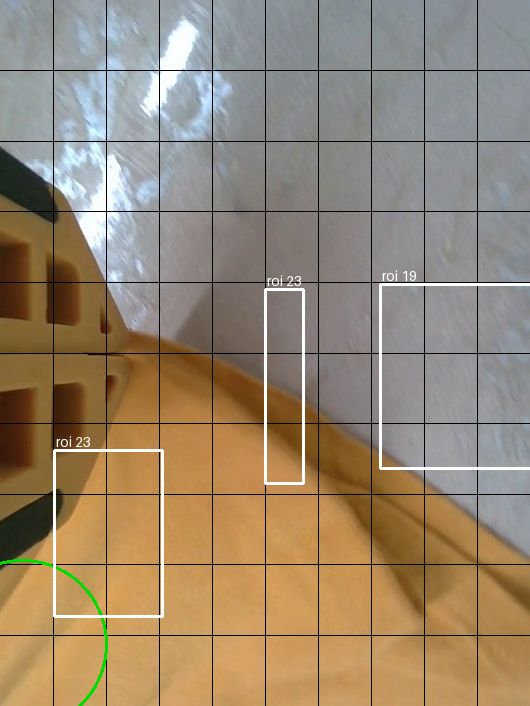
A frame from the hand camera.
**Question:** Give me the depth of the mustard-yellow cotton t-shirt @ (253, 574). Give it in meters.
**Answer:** 0.145

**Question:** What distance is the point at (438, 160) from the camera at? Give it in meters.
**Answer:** 0.108

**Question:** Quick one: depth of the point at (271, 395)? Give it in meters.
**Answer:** 0.130

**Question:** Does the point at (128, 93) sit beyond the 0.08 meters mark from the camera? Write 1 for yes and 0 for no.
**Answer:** 1

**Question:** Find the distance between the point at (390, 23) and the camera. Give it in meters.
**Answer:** 0.102

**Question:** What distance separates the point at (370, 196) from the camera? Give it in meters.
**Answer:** 0.112

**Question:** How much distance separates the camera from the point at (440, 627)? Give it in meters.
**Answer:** 0.139

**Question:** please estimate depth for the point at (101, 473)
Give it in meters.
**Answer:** 0.143

